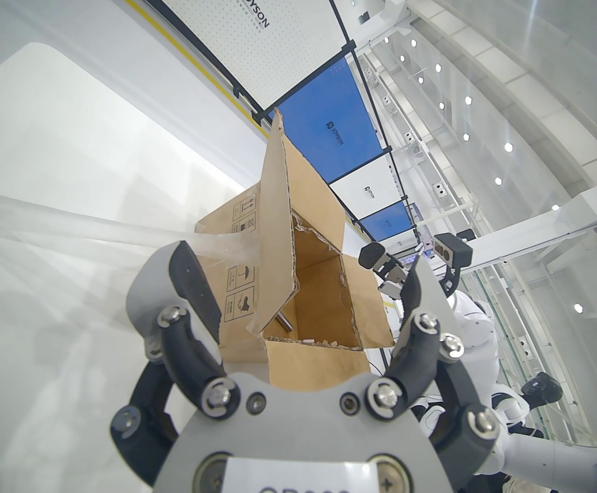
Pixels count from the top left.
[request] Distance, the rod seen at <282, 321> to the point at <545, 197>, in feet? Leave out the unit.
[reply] 27.4
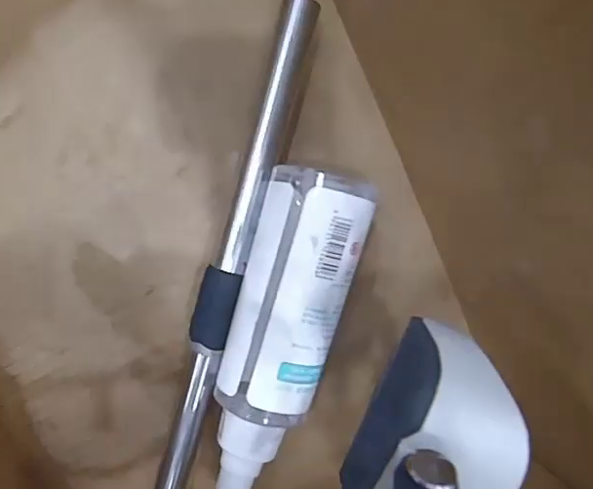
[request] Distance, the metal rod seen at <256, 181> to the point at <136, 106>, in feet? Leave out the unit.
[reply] 0.2
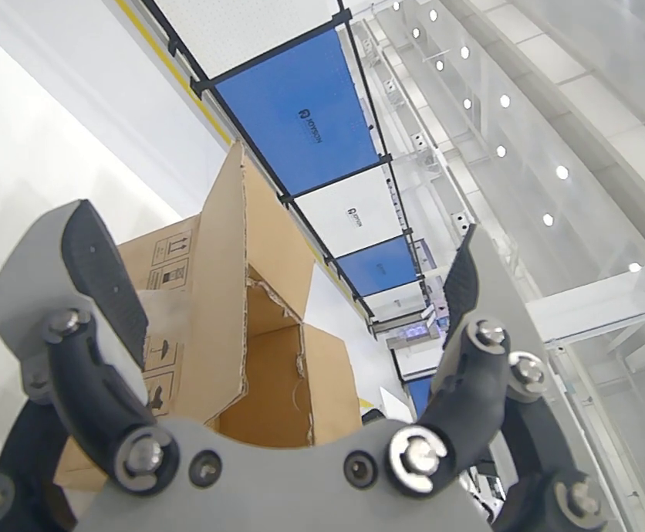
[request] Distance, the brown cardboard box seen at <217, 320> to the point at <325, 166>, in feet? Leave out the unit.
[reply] 10.1
